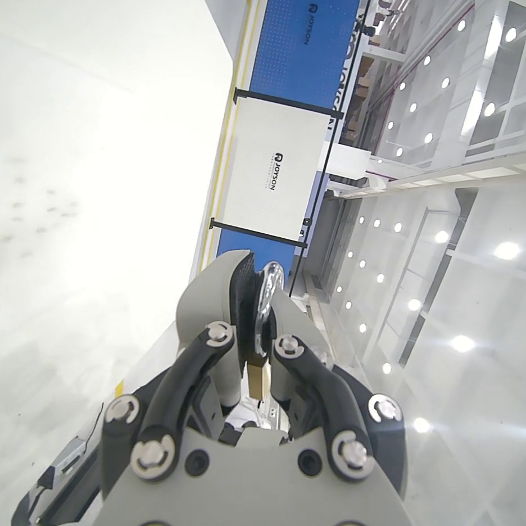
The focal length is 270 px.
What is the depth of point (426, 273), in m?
4.629
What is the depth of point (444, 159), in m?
4.104
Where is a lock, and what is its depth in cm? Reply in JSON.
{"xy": [270, 299], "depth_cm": 11.3}
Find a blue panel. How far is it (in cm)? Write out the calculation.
Pixel: (305, 46)
Endpoints: (262, 25), (349, 46)
Apparent size = sqrt((349 - 262)**2 + (46 - 25)**2) = 89 px
True size ~ 97.2 cm
Distance from the camera = focal length * true size / apparent size = 270 * 97.2 / 89 = 294.9 cm
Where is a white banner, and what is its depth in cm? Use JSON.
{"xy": [272, 181], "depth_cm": 328.3}
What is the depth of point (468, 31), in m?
3.627
